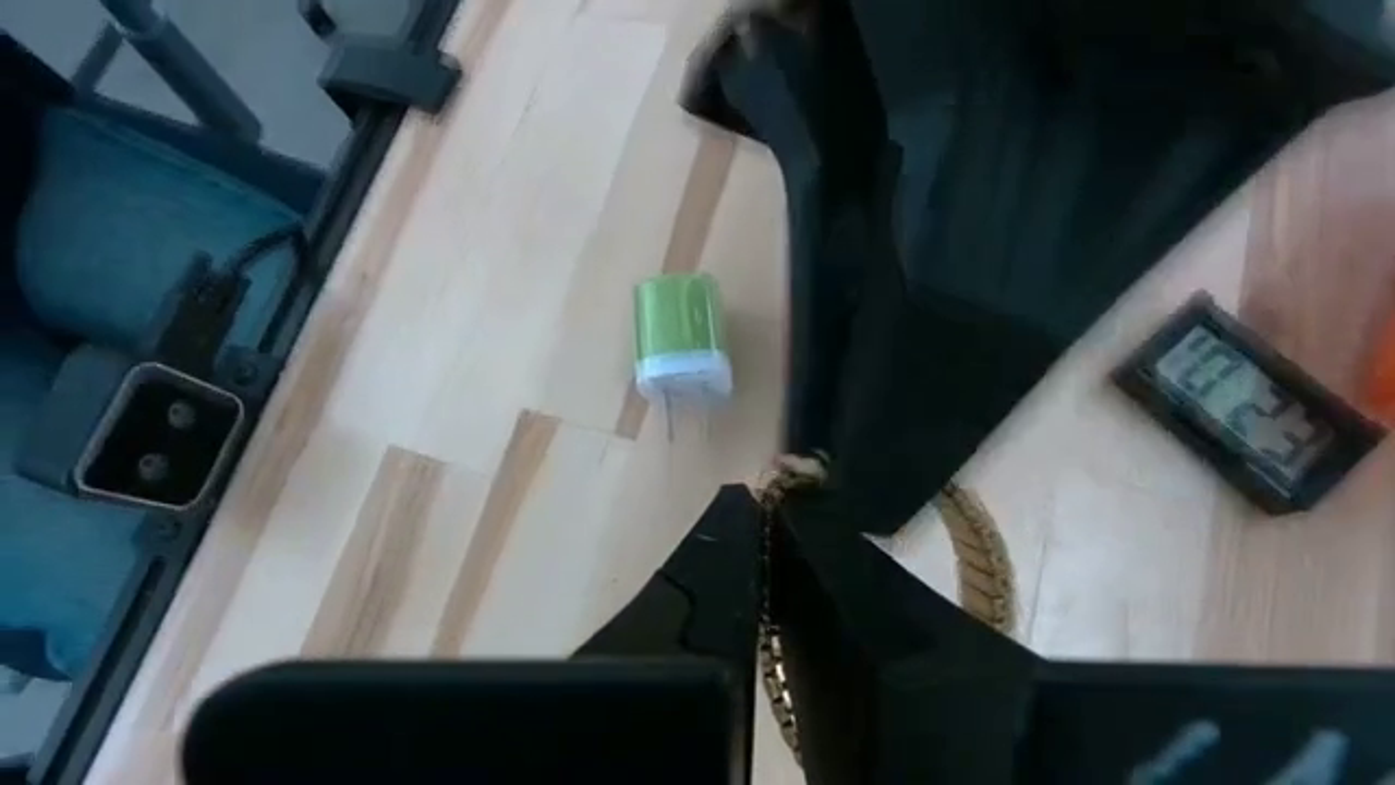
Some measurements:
Question: Is the small black clock small enough across to fit a 0.7 inches opening? Return a boolean.
Answer: False

Question: Depth estimate for the small black clock, please. Measure in inches. Reply in plain English.
Answer: Roughly 8.1 inches.

